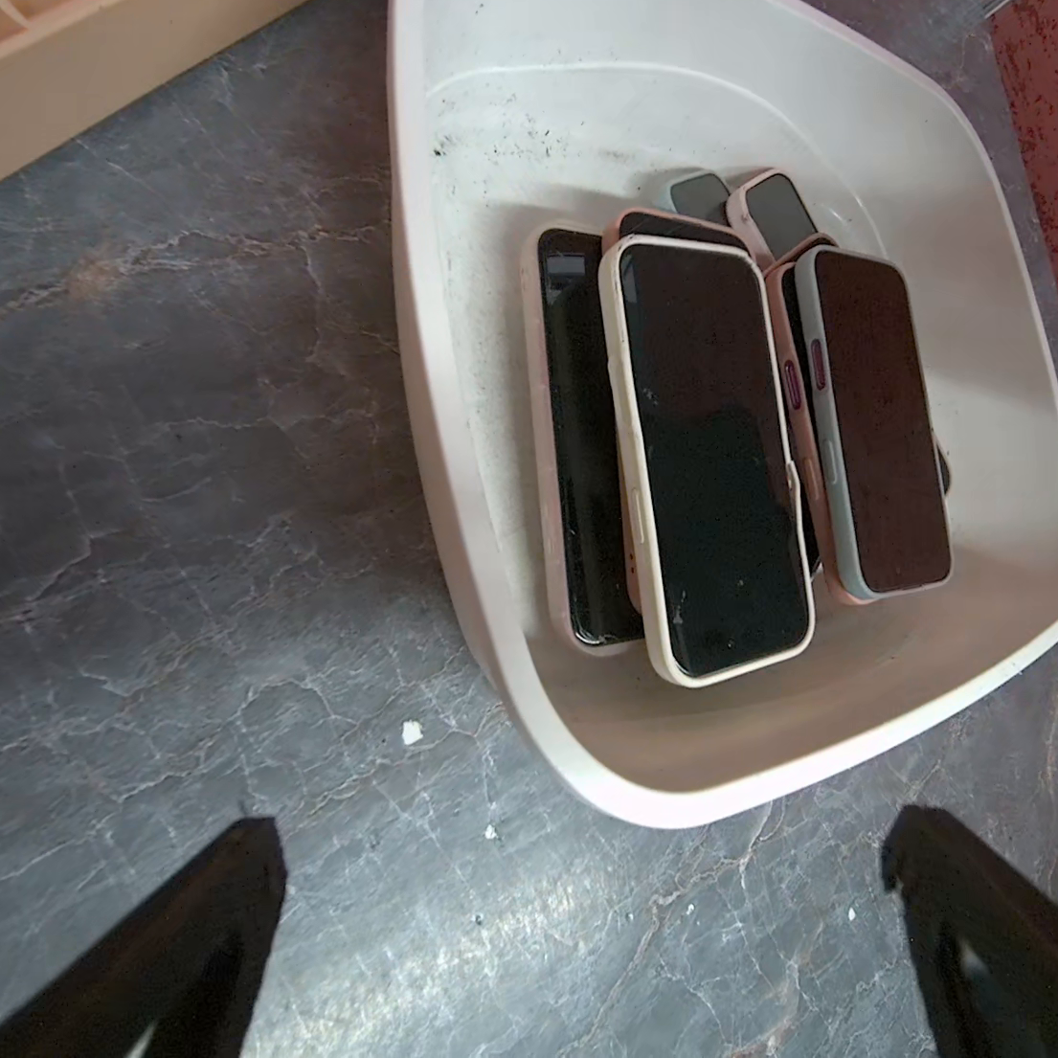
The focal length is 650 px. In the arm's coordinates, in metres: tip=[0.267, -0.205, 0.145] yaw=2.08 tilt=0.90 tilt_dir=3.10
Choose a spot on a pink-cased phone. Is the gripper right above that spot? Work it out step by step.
Pink-cased phone: pixel (792, 373)
Going straight down, the gripper lands at: (358, 752)
Offset right in the image: about 0.165 m
Offset up in the image: about 0.142 m
Image right, in the arm's axes = (cos(yaw), sin(yaw)) = (cos(2.08), sin(2.08)) = (-0.487, 0.873)
Image up, in the arm's axes = (-sin(yaw), cos(yaw)) = (-0.873, -0.487)
Move = offset right * image right + offset up * image up = 0.165 * (-0.487, 0.873) + 0.142 * (-0.873, -0.487) = (-0.204, 0.075) m
New position = tip + move = (0.267, -0.205) + (-0.204, 0.075) = (0.063, -0.130) m
Distance to move = sqrt((-0.204)^2 + 0.075^2) = 0.217 m
Lined up (within 0.02 m)? 0.217 >= 0.02, so no
